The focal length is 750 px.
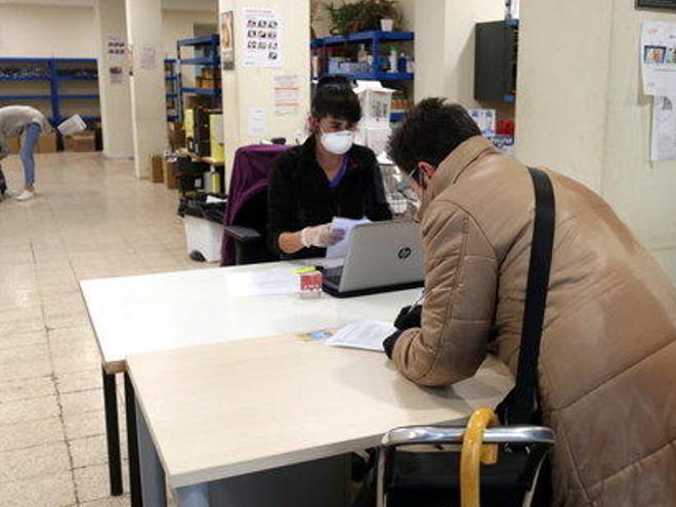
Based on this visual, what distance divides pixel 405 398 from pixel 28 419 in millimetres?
2370

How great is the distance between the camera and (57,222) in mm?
7892

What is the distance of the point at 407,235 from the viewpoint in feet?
7.64

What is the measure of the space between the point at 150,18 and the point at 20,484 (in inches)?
334

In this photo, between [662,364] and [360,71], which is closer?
[662,364]

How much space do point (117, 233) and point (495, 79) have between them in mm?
3838

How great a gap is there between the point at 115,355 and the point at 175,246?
4.92 meters

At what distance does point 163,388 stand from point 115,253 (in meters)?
5.06

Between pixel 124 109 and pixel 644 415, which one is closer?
pixel 644 415

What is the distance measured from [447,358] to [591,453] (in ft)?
1.06

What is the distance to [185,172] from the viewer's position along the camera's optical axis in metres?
8.34

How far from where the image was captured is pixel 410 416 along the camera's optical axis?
60.8 inches

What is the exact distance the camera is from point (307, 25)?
5377 mm

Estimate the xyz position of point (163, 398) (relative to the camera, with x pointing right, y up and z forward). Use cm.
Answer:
(-37, -31, 160)

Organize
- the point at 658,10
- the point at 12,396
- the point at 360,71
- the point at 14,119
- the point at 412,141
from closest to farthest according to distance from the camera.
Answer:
the point at 412,141, the point at 658,10, the point at 12,396, the point at 360,71, the point at 14,119

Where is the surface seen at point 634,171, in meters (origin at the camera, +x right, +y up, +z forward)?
(0.98, 0.27, 2.47)

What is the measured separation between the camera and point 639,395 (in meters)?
1.34

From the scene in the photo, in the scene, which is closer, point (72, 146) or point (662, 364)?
point (662, 364)

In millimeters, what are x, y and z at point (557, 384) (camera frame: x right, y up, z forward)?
(403, -241, 1371)

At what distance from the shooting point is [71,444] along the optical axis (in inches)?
124

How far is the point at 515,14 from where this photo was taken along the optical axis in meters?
6.43

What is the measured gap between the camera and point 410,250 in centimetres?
240

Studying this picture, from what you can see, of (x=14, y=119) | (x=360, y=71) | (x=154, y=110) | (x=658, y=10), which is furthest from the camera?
(x=154, y=110)
